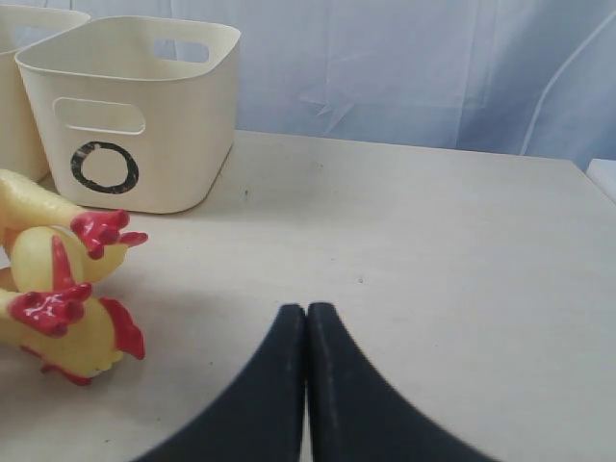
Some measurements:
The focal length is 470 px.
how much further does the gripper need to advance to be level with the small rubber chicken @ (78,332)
15.0 cm.
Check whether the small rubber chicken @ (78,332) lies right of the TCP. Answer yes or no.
No.
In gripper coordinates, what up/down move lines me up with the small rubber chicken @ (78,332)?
Down: 10.1 cm.
